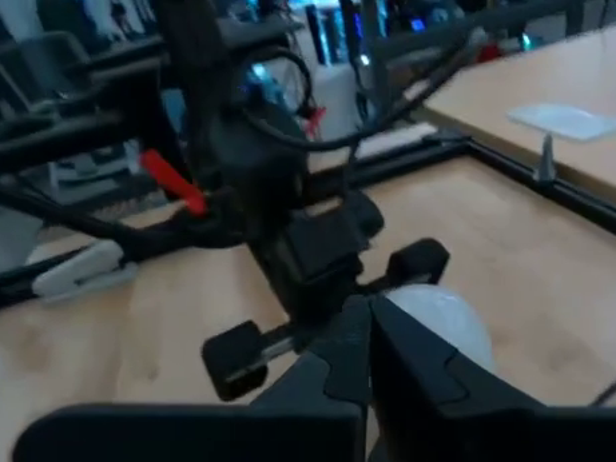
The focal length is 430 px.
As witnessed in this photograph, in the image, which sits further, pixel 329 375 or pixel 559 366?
pixel 559 366

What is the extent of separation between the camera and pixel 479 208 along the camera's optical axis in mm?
539

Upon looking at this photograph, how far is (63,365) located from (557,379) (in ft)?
1.570

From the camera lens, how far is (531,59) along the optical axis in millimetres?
1086

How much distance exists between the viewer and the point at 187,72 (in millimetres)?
321

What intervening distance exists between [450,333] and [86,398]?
0.379 meters

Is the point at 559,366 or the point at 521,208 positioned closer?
the point at 559,366

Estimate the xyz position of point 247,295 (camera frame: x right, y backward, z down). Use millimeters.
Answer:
(-68, -498, 74)

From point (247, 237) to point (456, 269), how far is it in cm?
23.6

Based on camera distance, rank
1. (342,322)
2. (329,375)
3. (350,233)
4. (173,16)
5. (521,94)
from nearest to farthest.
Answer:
(329,375), (342,322), (350,233), (173,16), (521,94)

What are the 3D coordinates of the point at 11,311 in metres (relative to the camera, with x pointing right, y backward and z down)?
(-0.401, -0.595, 0.109)

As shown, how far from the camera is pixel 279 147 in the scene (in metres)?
0.283

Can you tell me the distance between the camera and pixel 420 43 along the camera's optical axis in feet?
7.514

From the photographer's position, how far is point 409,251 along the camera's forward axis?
321 mm

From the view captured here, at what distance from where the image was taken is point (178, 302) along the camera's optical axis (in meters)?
0.519

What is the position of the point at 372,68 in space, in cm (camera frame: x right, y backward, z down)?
(34.9, -233.4, -87.9)

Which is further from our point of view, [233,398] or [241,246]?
[241,246]

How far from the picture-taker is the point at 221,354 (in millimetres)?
270

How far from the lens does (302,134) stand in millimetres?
297

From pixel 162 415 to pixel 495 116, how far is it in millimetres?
874

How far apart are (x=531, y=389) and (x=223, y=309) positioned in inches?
12.36

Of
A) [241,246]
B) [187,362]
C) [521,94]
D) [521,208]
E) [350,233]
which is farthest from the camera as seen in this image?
[521,94]

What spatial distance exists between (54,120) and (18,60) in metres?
1.227
